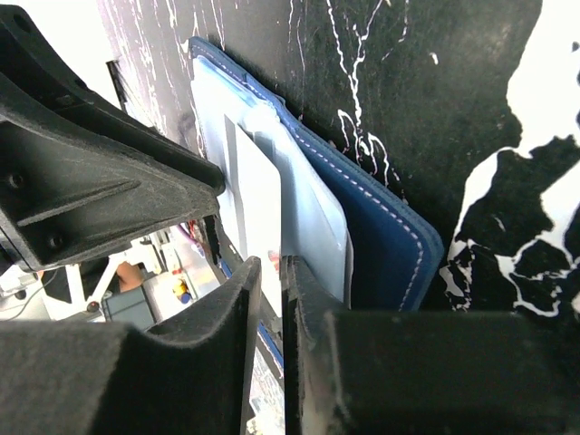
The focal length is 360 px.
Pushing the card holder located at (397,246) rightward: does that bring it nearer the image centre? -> no
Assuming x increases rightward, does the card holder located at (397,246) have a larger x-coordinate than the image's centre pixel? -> yes
